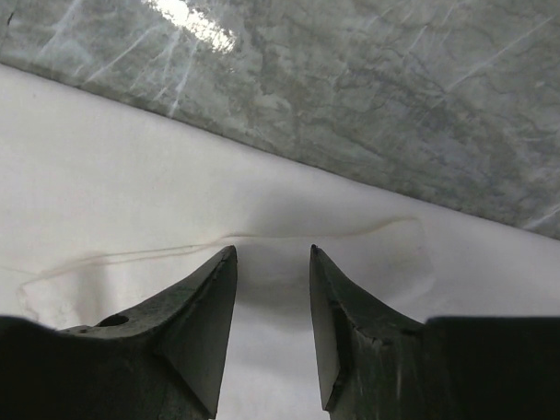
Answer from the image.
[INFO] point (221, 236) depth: 16 cm.
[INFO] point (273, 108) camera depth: 15 cm.
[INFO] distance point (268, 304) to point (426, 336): 14 cm.
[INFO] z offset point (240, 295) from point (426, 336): 14 cm.
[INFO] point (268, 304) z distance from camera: 17 cm.
